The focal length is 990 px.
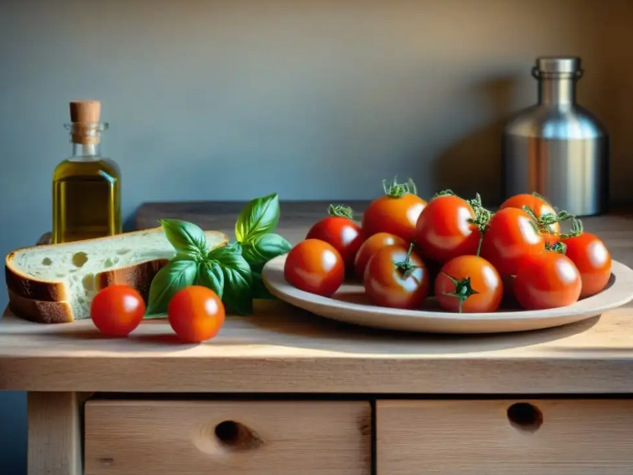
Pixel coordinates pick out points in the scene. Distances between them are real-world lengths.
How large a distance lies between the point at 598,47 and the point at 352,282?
931 millimetres

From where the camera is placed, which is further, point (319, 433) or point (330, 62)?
point (330, 62)

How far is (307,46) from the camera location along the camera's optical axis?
1.90m

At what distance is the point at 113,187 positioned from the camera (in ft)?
4.66

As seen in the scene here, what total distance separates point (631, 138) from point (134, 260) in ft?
3.73

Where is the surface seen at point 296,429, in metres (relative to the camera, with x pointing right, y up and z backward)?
(-0.02, -0.20, -1.04)

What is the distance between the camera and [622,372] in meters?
1.00

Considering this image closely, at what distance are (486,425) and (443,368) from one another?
9 centimetres

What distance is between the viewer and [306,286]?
3.67 ft

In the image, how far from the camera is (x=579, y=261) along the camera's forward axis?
3.65 feet

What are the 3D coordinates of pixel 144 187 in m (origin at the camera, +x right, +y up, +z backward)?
(-0.34, 0.10, -1.95)

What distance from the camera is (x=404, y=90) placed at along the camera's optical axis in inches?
75.7

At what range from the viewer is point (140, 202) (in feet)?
6.42

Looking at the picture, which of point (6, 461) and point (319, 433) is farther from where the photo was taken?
point (6, 461)

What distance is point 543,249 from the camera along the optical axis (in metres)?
1.11

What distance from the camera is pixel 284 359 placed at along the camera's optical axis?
100 cm

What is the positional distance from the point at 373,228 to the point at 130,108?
841mm

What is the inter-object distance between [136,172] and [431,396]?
40.7 inches

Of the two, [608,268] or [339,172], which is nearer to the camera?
[608,268]

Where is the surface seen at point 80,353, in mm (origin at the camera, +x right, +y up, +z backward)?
(-241, -118, -1013)

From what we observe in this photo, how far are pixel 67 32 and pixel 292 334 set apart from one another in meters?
1.06
